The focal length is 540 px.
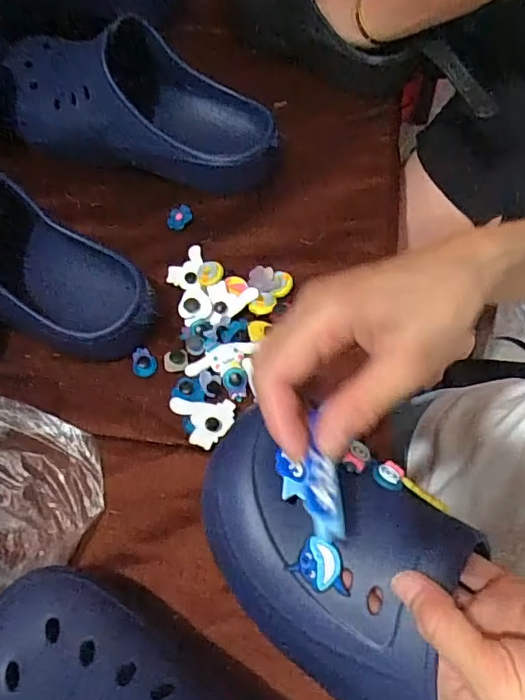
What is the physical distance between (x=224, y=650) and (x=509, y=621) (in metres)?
0.17

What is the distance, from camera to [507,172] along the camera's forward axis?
643 millimetres

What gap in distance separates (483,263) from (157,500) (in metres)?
0.27

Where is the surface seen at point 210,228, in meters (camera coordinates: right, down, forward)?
(-0.049, -0.115, 0.507)

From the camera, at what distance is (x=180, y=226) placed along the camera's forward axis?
509 millimetres

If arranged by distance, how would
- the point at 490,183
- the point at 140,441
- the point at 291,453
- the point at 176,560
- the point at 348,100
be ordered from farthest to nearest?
1. the point at 490,183
2. the point at 348,100
3. the point at 140,441
4. the point at 176,560
5. the point at 291,453

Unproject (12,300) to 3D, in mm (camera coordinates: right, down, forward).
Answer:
(-192, -38, 414)

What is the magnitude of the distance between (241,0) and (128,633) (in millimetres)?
649

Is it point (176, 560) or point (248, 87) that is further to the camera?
point (248, 87)

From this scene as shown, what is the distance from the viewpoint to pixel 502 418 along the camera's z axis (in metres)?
0.48

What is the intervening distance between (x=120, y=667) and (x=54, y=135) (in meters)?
0.48

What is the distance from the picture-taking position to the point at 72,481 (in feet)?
1.29

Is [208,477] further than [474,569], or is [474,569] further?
[208,477]

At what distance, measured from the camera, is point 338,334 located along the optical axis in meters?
0.24

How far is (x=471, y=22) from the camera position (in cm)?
51.0

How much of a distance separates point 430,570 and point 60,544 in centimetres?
24.8

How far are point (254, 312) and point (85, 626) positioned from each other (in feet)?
0.84

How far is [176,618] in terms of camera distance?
34.4cm

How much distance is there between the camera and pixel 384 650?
0.26 metres

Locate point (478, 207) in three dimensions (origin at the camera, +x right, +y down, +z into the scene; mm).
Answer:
(276, -183, 689)

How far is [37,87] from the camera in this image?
0.55 metres

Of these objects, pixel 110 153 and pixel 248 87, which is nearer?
pixel 110 153

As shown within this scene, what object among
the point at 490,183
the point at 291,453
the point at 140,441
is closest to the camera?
the point at 291,453
